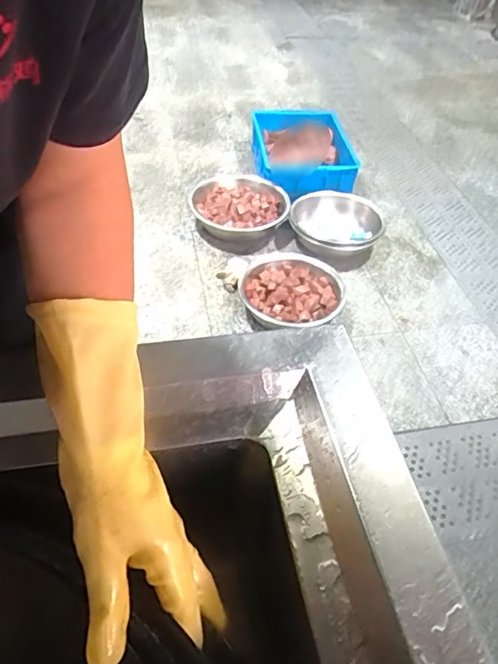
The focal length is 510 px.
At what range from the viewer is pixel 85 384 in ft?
1.180

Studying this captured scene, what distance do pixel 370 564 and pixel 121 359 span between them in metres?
0.232

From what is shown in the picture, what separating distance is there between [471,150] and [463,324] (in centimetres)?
124.9

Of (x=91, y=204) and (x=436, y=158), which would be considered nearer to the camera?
(x=91, y=204)

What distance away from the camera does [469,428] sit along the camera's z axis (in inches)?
55.58

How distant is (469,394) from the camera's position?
149.6 centimetres

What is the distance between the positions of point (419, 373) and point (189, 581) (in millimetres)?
1319

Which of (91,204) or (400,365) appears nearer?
(91,204)

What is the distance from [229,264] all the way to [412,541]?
59.73 inches

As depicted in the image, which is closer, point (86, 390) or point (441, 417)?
point (86, 390)

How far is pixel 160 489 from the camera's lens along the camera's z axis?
382mm

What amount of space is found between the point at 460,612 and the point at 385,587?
0.047 meters

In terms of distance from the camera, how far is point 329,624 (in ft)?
1.122

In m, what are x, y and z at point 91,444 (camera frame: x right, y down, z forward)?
(-0.110, 0.078, 0.355)

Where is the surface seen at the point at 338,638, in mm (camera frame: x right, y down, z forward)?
(59, 204, 337)

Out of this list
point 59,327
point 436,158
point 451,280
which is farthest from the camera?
point 436,158

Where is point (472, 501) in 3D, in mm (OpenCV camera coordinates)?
(570, 432, 1292)

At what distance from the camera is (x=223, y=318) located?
5.460 ft

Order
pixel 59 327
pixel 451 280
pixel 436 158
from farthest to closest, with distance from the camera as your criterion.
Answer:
1. pixel 436 158
2. pixel 451 280
3. pixel 59 327

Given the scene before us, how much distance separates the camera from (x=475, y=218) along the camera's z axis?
86.09 inches

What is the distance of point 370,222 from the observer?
1.916 metres

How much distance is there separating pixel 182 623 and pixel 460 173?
247.7 cm

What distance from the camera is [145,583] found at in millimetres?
362
